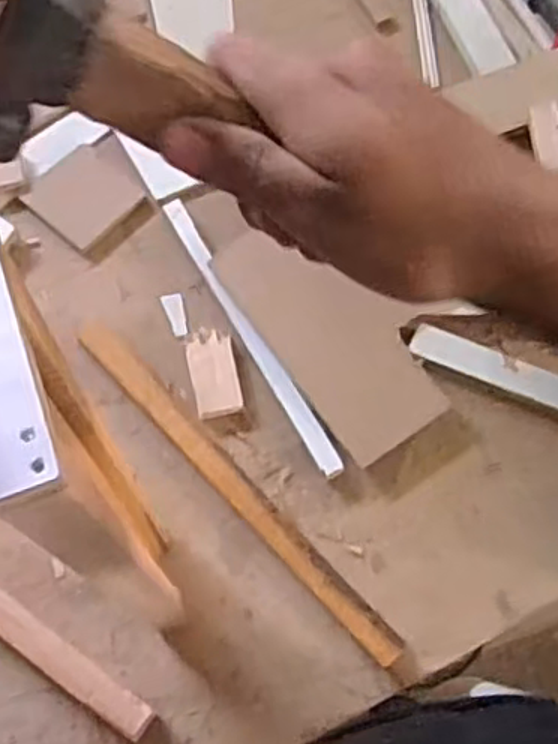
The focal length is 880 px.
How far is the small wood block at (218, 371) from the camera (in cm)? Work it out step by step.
Edges: (203, 330), (221, 422)
Physical size ≈ 8.9 cm
Size in the image = √((221 − 203)² + (422 − 330)²) = 94 px
Distance from the camera = focal length × physical size / size in the image = 880 × 8.9 / 94 = 83.3 cm
